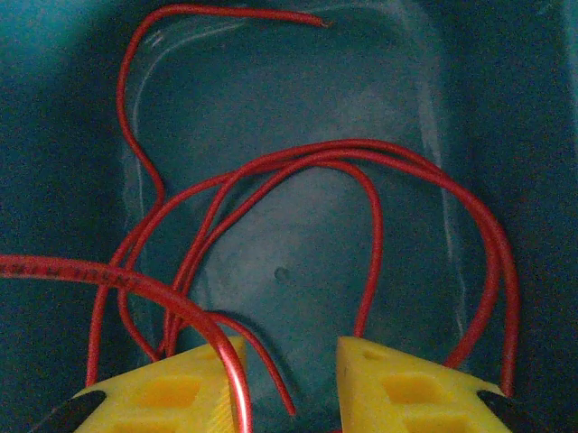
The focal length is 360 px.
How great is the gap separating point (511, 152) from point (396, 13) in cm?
7.0

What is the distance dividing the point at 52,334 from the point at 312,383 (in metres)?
0.10

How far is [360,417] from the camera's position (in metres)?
0.07

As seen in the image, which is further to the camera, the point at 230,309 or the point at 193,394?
the point at 230,309

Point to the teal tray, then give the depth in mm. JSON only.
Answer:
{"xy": [81, 108], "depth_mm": 142}

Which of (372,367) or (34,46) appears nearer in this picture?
(372,367)

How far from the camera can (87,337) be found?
0.14 metres

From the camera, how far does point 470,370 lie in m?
0.12

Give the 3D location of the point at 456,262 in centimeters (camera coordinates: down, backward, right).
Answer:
(1.5, -12.5, 5.9)

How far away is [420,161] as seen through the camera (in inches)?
4.82

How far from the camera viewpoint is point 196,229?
0.501 ft

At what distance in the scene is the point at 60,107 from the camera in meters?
0.14

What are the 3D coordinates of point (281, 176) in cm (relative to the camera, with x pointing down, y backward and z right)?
(-1.7, -13.9, -0.3)

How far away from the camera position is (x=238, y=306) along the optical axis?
0.489 ft

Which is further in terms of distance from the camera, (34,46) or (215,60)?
(215,60)

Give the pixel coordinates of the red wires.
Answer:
(375, 225)

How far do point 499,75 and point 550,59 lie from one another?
0.02 meters

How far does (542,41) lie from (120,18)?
0.14 meters

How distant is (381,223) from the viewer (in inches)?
5.04
